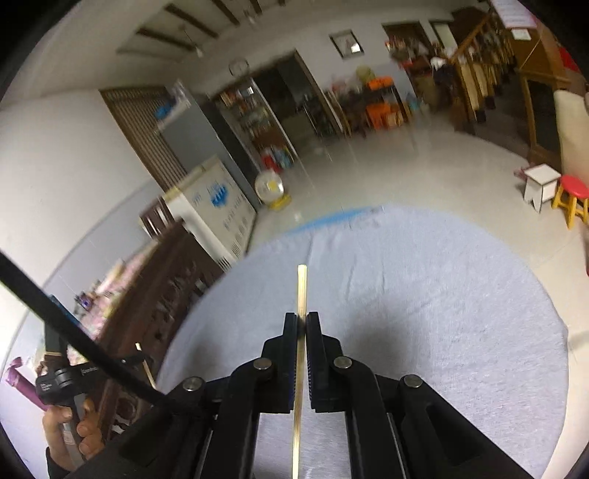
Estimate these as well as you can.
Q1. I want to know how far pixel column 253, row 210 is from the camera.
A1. 2.63 m

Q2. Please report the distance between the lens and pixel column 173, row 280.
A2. 0.70 m

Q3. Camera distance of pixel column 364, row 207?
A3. 1.79 m

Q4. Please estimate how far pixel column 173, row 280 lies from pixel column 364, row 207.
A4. 1.55 m

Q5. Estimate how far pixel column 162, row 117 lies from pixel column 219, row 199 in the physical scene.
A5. 1.51 m

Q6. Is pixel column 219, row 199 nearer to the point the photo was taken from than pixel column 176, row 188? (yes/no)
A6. no

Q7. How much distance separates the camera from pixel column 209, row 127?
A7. 2.16 m

